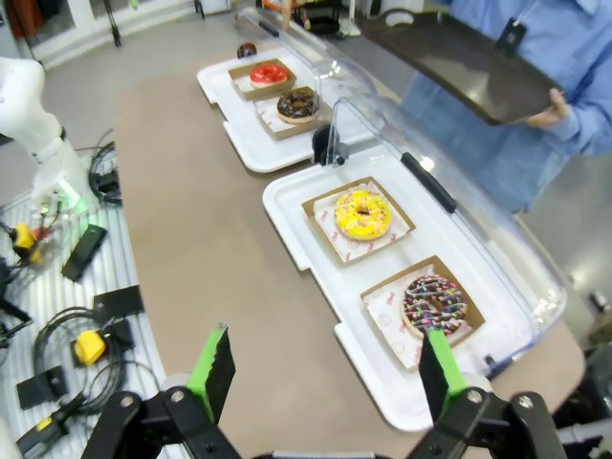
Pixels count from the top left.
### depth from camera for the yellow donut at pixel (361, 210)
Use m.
0.553 meters

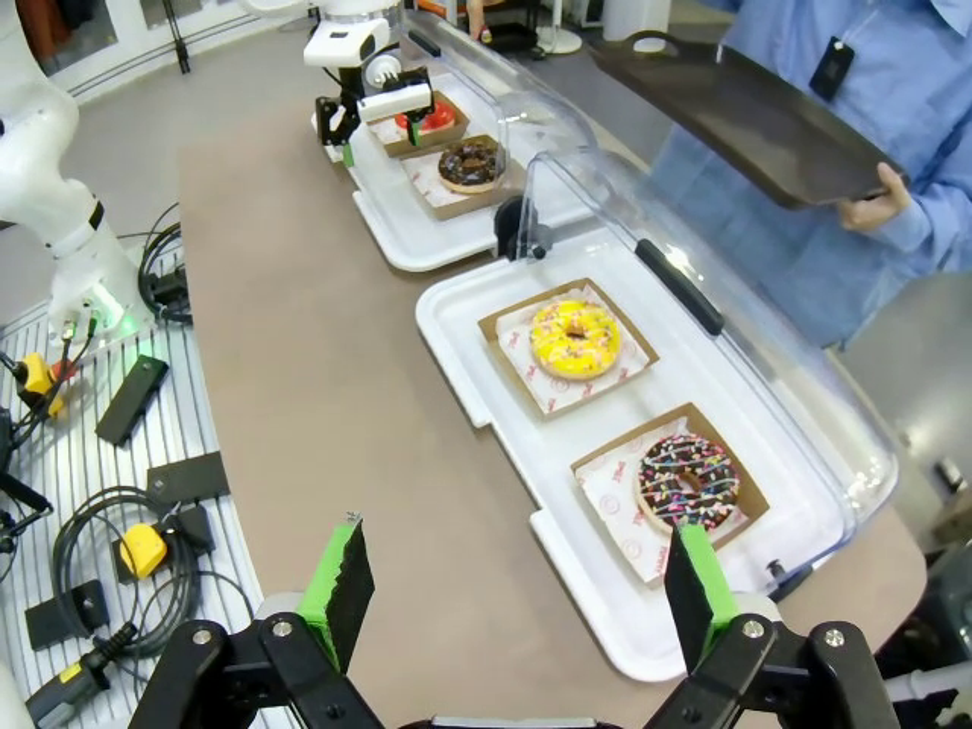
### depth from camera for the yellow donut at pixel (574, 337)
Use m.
0.551 meters

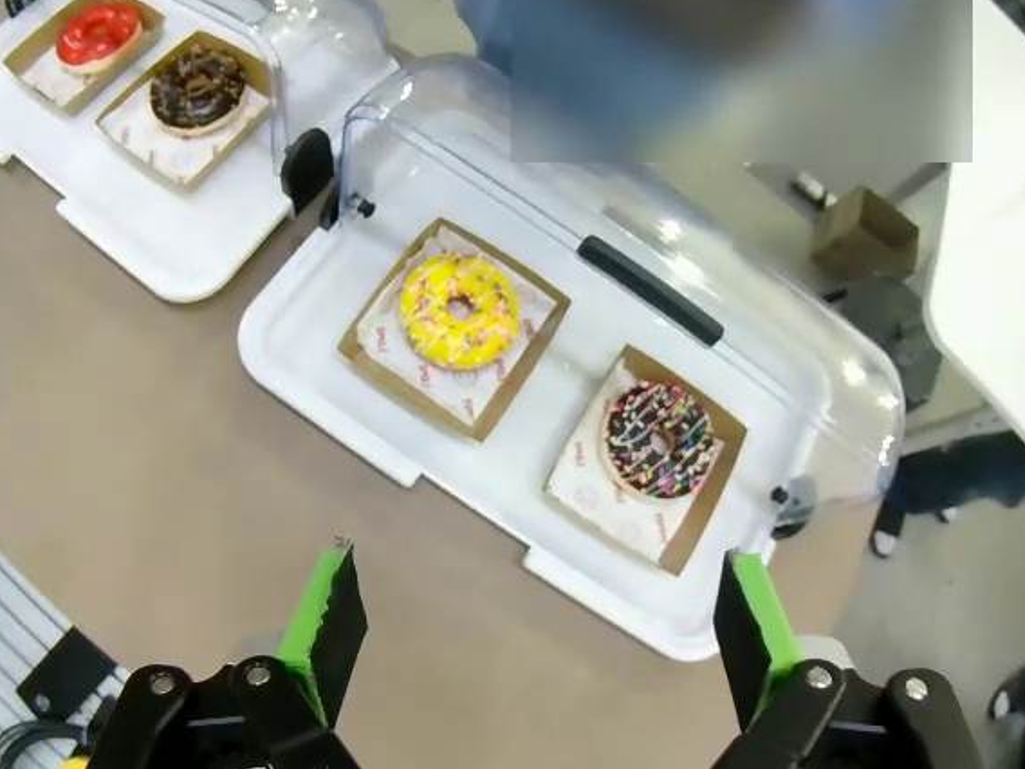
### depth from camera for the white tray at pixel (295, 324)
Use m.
0.487 meters

